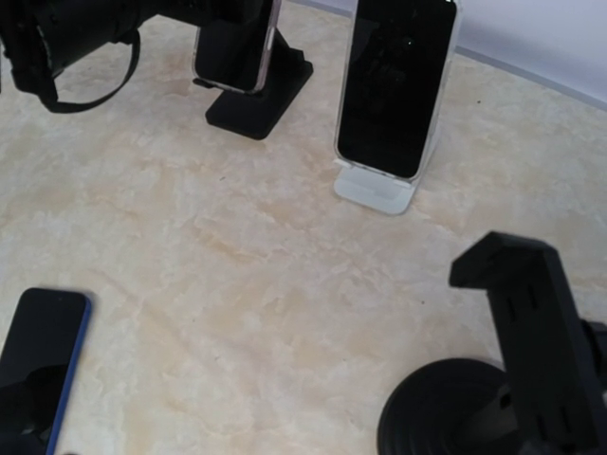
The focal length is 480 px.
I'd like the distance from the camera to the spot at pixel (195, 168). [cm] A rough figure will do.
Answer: 45 centimeters.
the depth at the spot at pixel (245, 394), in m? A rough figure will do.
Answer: 0.33 meters.
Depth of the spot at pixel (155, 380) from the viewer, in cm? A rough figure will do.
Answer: 35 centimeters.
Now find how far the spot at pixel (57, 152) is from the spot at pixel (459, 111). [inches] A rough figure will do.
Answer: 16 inches.
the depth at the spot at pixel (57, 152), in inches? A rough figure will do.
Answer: 19 inches.
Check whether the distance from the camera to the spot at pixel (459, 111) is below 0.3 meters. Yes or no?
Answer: No.
